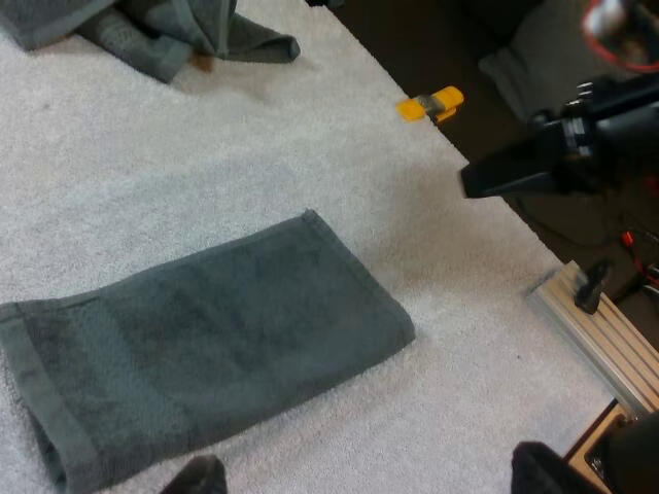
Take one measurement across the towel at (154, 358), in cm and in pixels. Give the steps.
True size ~ 26.9 cm
Edges: (28, 406), (371, 277)
Size in the image = sqrt((371 - 28)**2 + (406 - 277)**2) = 366 px
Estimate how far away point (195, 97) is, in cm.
55.7
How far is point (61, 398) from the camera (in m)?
0.371
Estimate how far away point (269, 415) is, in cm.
42.4
